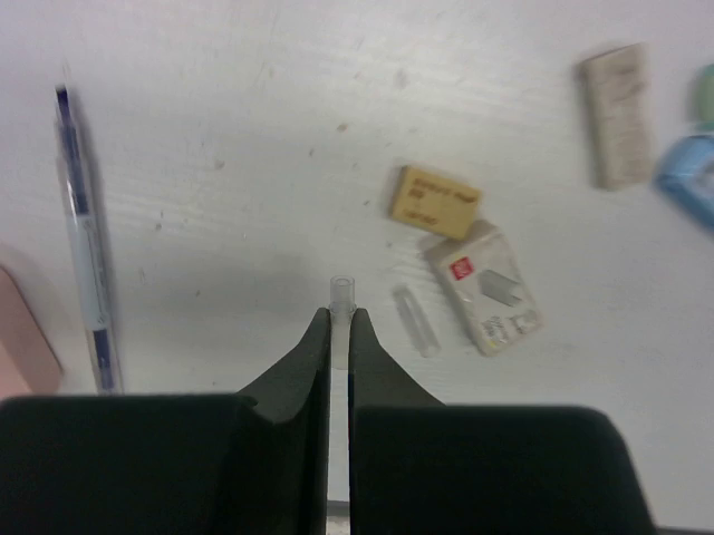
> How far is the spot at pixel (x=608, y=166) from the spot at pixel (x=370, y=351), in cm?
~13.9 cm
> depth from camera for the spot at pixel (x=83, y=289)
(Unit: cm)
Around 17.6 cm.
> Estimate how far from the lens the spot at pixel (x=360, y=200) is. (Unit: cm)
It's about 18.0 cm away.
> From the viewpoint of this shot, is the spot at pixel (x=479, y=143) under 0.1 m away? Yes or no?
No.
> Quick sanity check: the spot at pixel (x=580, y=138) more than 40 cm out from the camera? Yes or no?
No.
